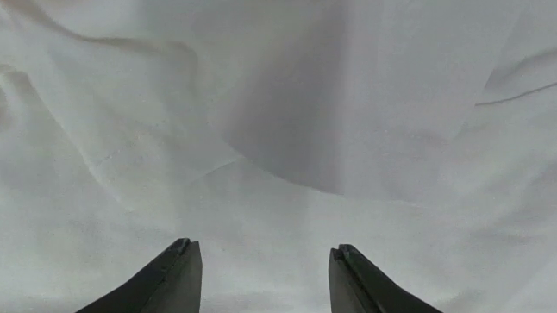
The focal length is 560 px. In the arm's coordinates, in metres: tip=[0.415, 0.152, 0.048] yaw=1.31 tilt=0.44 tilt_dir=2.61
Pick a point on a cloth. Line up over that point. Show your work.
Cloth: at (369, 64)
Where the gripper would land: (251, 203)
Offset right in the picture ~ 0.035 m
Offset up in the picture ~ 0.043 m
Picture right, in the arm's axes = (cos(yaw), sin(yaw)) = (cos(1.31), sin(1.31)) = (0.258, 0.966)
Picture up, in the arm's axes = (-sin(yaw), cos(yaw)) = (-0.966, 0.258)
Move = offset right * picture right + offset up * picture up = 0.035 * (0.258, 0.966) + 0.043 * (-0.966, 0.258) = (-0.033, 0.045) m
New position = tip + move = (0.415, 0.152) + (-0.033, 0.045) = (0.382, 0.197) m
Length of the move = sqrt((-0.033)**2 + 0.045**2) = 0.056 m
Lined up before the move (within 0.02 m)? 0.056 >= 0.02, so no
